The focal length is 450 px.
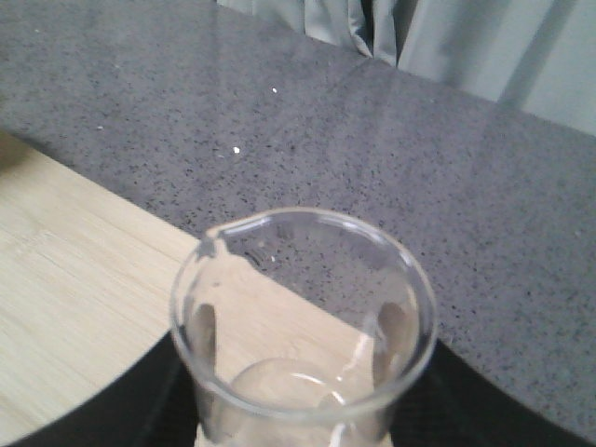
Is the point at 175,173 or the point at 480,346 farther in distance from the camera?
the point at 175,173

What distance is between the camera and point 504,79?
44.2cm

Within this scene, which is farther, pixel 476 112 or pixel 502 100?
pixel 502 100

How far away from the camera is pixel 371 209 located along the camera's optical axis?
0.29 meters

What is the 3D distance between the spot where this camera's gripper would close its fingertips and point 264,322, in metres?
0.01

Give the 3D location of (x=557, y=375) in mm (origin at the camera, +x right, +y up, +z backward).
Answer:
(119, -75, -213)

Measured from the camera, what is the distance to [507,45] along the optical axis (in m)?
0.43

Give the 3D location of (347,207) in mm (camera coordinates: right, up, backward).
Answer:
(29, 4, -284)

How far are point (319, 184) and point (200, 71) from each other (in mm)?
172

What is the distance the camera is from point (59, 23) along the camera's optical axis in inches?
16.61

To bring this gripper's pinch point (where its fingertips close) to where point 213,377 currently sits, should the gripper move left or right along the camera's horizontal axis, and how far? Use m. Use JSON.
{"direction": "left", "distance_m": 0.017}

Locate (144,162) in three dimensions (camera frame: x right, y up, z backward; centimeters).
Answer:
(-9.8, 3.2, -28.8)

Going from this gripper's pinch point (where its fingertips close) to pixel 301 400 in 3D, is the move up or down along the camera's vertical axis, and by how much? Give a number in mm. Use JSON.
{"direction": "down", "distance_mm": 23}

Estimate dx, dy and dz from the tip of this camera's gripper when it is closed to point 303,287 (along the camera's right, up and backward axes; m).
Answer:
(0.000, 0.008, -0.028)

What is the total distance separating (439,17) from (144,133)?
0.935ft

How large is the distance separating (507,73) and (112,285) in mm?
404

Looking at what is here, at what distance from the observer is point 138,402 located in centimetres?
7.3

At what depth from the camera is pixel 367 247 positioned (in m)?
0.10

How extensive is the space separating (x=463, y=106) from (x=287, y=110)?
0.552 feet

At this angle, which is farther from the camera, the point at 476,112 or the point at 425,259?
the point at 476,112

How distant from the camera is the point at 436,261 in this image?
26.0cm

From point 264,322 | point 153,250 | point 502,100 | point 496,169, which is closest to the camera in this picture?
point 264,322

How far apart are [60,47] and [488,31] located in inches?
14.92

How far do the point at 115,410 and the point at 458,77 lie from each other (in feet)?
1.50

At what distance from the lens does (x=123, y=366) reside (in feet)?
0.55

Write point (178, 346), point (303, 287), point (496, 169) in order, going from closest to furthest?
point (178, 346) < point (303, 287) < point (496, 169)

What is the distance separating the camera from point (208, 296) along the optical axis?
0.10 m
